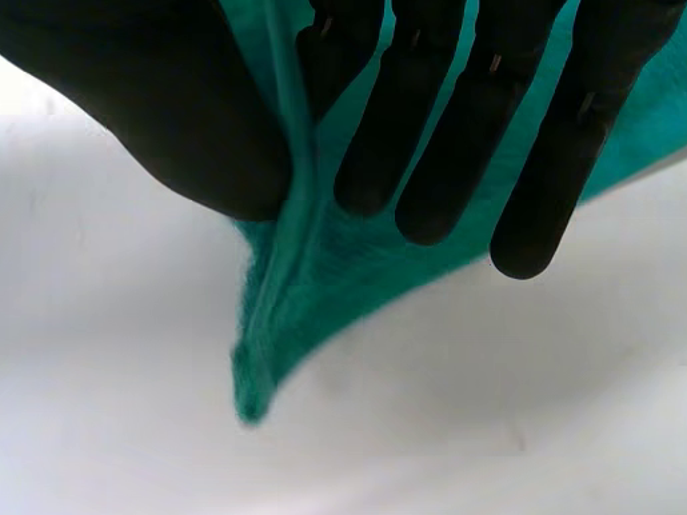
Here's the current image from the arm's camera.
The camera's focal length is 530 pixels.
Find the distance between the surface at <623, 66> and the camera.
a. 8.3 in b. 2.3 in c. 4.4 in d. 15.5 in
c
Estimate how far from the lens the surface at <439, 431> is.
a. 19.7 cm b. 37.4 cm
a
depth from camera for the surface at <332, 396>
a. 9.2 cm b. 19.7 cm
b
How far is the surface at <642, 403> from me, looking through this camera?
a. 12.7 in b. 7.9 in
b
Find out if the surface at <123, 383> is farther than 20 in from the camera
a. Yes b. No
b
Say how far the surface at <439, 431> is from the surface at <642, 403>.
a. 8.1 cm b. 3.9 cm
a
